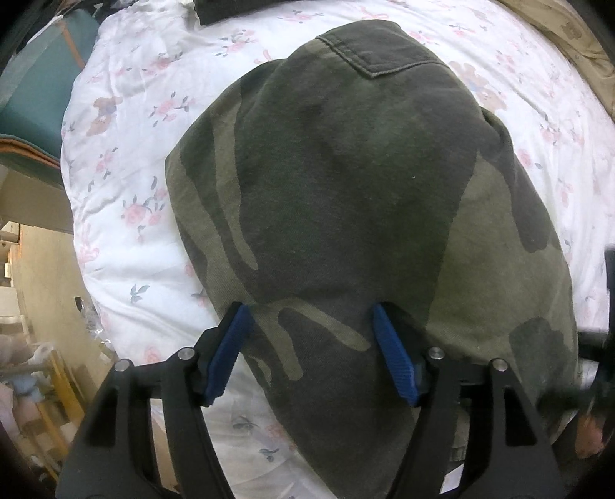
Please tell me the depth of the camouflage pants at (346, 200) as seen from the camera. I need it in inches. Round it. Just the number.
4
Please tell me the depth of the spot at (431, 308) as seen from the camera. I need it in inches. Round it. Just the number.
4
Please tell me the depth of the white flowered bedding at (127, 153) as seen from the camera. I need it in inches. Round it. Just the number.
7
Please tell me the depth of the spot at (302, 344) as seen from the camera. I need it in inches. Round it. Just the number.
5
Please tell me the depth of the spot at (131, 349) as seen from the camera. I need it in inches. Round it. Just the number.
6
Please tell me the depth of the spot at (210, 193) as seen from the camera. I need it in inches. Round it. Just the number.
6
